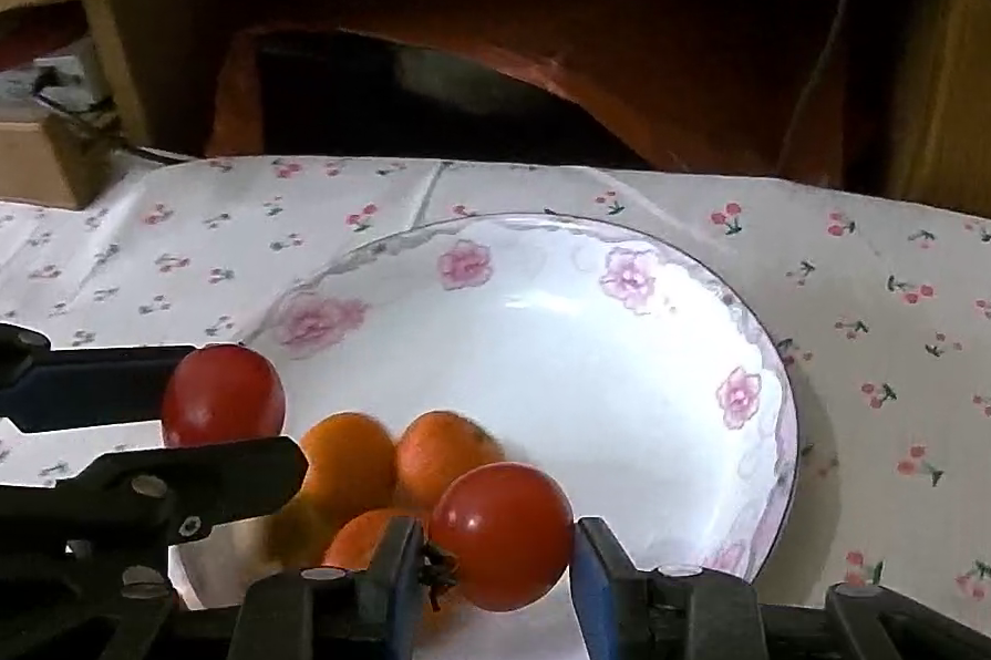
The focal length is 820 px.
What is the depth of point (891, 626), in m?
0.078
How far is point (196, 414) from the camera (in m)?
0.178
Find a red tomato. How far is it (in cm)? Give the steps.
Position in the image: (503, 519)
Endpoints: (473, 469), (537, 598)
Size in pixels = √((537 − 473)² + (598 − 469)²) = 144 px
Real size ≈ 2.5 cm
Distance = focal length × real size ÷ size in pixels = 820 × 2.5 ÷ 144 = 14.2 cm
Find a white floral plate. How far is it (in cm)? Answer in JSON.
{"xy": [613, 364], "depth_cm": 26.7}
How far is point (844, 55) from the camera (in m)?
0.437
